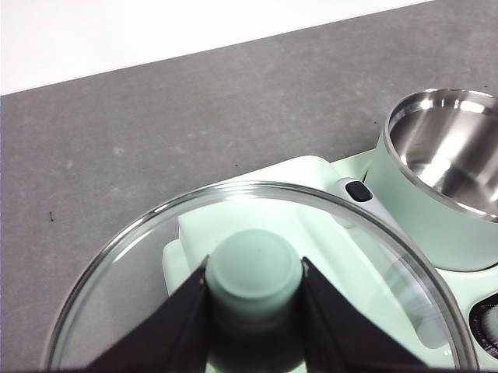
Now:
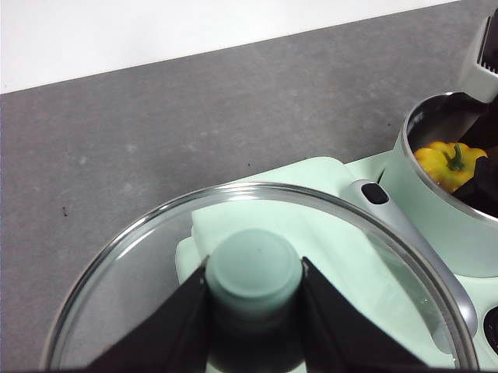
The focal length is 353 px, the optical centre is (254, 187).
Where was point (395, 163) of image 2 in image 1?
[379, 161]
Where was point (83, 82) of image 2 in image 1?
[69, 86]
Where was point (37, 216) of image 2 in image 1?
[24, 221]
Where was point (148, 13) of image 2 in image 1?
[133, 15]
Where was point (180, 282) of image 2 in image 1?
[169, 285]
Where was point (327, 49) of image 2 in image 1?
[313, 48]
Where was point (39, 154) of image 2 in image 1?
[25, 159]
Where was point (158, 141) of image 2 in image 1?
[145, 143]
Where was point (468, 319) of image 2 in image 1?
hidden
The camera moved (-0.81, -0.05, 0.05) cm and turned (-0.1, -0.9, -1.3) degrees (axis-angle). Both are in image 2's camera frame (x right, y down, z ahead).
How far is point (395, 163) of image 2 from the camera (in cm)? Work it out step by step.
Match in image 1: (379, 161)
Lens distortion: small
Without the rotation = (379, 161) rotated by (0.1, 0.9, 1.3) degrees = (386, 163)
Parallax in x = 386 − 395 = -9 px, too small to triangulate
Depth by eye ≈ 32.2 cm
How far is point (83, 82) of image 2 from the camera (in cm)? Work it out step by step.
Match in image 1: (69, 86)
Lens distortion: small
Without the rotation = (69, 86) rotated by (0.1, 0.9, 1.3) degrees = (78, 82)
Parallax in x = 78 − 83 = -5 px, too small to triangulate
Depth by eye ≈ 58.0 cm
